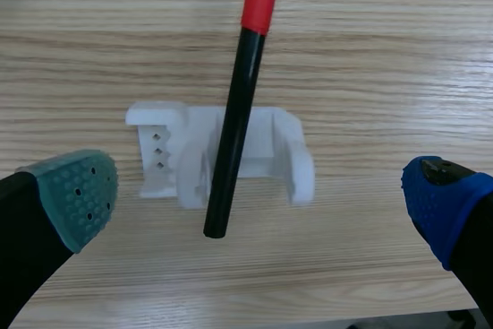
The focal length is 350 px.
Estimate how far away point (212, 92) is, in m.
0.188
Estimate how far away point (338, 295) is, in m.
0.256
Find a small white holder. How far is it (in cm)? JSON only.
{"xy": [282, 152], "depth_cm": 17.3}
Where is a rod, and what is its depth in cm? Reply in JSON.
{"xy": [234, 121], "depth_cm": 16.2}
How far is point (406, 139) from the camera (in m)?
0.214
